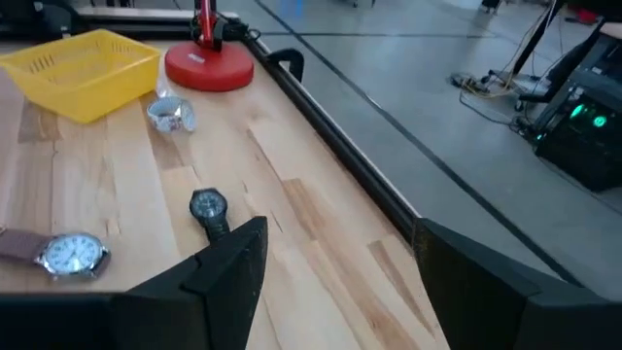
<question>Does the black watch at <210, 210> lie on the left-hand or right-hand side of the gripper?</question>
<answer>Left</answer>
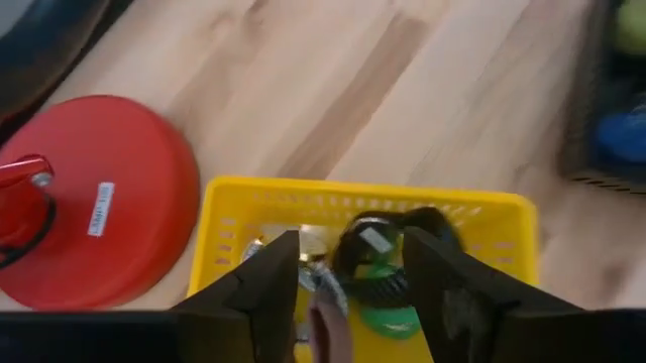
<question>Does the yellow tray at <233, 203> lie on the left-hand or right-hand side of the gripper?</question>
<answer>Left</answer>
